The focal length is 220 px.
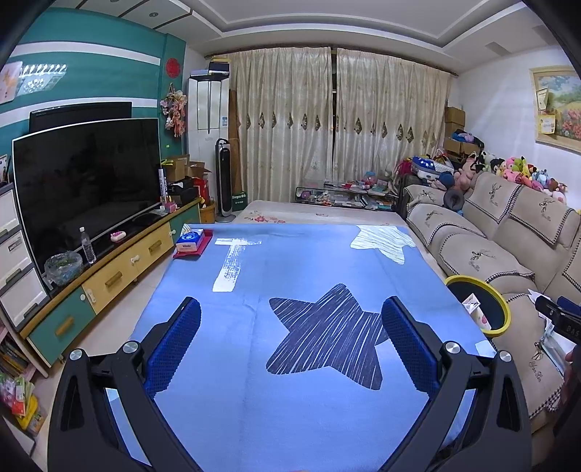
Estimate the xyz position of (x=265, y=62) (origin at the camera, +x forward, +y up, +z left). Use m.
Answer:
(2.267, 2.335, 0.292)

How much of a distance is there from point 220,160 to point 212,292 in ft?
7.415

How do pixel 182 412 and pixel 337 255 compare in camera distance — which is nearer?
pixel 182 412

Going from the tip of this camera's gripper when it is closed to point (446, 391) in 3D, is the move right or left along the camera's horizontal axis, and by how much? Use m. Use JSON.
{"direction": "right", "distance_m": 0.048}

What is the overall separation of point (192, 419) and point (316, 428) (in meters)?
0.133

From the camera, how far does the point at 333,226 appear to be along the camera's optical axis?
1.965ft

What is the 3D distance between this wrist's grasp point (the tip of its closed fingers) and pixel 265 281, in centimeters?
28.6

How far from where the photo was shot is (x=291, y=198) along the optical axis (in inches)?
116.37

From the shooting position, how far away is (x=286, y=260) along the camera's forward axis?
0.474 m

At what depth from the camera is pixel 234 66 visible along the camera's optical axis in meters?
2.330

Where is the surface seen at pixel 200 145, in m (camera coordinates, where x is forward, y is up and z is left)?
(2.330, 1.102, 1.023)

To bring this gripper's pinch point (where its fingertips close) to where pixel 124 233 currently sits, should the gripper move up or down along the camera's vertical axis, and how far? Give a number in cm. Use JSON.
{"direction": "up", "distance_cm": 7.9}

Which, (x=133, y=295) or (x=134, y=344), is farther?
(x=133, y=295)

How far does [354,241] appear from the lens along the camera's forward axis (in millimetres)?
548

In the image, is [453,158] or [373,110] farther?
[373,110]

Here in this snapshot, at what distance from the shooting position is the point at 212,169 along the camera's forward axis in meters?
2.441

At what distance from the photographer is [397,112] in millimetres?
2288

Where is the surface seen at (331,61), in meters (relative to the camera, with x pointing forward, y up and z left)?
(2.159, 2.266, -0.562)

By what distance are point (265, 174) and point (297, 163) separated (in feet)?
1.469

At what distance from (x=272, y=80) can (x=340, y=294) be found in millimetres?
2957

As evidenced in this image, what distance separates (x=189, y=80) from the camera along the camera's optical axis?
1934 millimetres

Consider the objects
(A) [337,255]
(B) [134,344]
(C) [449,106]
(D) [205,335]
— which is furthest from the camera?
(C) [449,106]

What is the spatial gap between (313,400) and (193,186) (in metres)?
2.296

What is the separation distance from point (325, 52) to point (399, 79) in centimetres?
101.5

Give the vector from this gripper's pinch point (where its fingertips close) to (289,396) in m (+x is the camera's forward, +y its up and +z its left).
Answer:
(0.078, -0.143, -0.003)

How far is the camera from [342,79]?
224.8 centimetres

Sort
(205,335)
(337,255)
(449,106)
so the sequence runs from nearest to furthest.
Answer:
(205,335) < (337,255) < (449,106)
